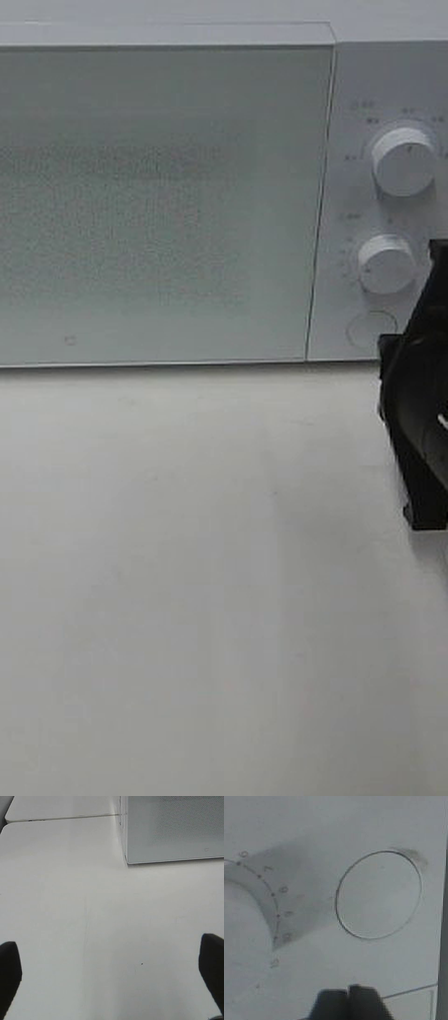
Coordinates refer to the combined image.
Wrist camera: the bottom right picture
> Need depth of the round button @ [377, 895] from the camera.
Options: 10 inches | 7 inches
7 inches
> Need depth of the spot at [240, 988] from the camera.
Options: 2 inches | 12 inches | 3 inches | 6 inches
6 inches
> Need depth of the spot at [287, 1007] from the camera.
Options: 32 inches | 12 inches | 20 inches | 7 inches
7 inches
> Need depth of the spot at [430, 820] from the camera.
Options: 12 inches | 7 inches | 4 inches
7 inches
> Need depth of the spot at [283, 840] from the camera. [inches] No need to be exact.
6 inches
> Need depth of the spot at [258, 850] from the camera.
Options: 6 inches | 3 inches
6 inches
